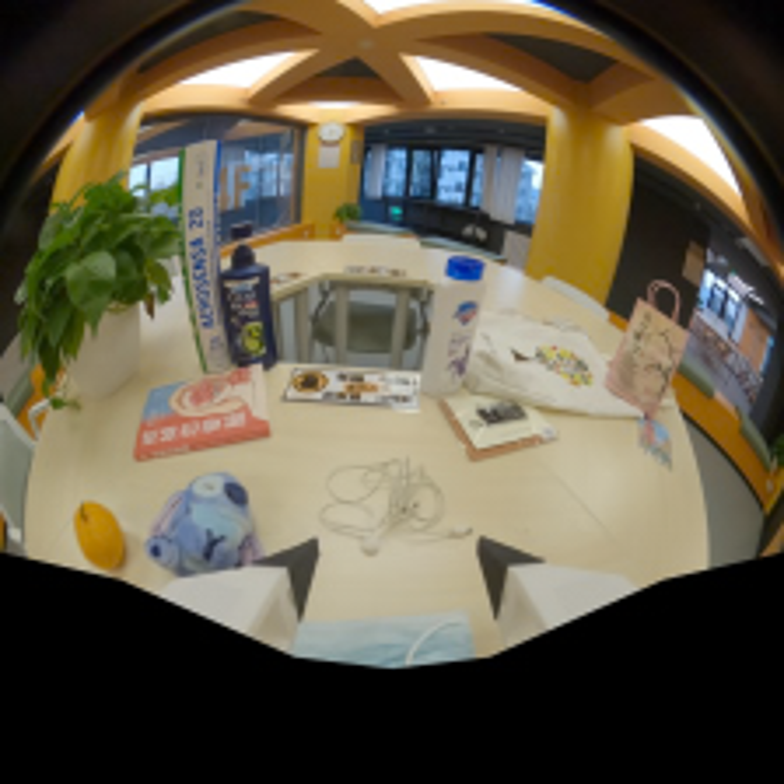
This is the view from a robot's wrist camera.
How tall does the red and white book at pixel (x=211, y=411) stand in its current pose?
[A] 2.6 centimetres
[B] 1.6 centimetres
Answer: B
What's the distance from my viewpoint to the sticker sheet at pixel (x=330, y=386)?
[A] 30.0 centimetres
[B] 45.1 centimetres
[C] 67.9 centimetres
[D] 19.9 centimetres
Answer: B
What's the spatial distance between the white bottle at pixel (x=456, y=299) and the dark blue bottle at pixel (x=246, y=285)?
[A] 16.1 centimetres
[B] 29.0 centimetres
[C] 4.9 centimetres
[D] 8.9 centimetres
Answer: B
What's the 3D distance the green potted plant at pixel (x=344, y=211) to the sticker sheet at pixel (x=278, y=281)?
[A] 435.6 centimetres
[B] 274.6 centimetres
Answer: A
